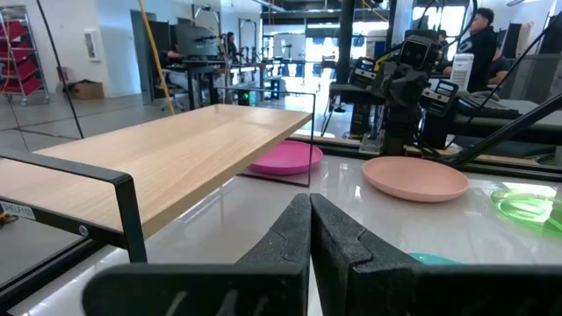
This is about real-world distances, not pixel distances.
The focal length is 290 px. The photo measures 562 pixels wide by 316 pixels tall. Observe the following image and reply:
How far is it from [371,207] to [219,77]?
4.18 metres

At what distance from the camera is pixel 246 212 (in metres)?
0.46

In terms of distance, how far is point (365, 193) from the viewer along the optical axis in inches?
21.11

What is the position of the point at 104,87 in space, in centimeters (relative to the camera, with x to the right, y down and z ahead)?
(-331.5, -136.2, 521.1)

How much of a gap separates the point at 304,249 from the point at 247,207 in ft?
1.39

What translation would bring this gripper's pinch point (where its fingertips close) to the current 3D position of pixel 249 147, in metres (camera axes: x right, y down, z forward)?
(-0.047, -0.034, 0.206)

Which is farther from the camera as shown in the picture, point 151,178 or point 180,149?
point 180,149

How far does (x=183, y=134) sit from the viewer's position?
35.7cm

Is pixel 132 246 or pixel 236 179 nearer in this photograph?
pixel 132 246

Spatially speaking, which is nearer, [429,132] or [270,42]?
[429,132]

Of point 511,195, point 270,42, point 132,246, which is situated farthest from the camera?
point 270,42

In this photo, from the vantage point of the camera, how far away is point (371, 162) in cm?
64.0

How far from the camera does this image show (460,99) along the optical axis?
951mm

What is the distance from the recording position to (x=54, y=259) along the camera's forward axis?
327 millimetres

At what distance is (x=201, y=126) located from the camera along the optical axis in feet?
1.29

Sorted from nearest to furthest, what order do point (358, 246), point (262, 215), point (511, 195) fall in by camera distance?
point (358, 246) < point (262, 215) < point (511, 195)

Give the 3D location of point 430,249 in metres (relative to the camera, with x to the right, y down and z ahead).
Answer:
(0.200, 0.120, 0.383)

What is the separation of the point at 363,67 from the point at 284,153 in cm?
27.9

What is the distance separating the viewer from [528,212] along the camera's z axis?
473 mm

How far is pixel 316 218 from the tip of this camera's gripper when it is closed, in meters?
0.03

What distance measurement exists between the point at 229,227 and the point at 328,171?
28.5cm

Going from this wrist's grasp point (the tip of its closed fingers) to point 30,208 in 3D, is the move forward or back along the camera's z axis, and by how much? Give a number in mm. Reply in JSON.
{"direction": "forward", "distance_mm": 89}

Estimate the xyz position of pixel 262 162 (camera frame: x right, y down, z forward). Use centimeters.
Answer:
(-4.9, 0.4, 66.0)

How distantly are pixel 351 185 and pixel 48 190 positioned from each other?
1.543 feet

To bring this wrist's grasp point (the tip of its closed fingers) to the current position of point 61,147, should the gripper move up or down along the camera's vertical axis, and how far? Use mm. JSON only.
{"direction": "up", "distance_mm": 33}

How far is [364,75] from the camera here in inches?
21.69
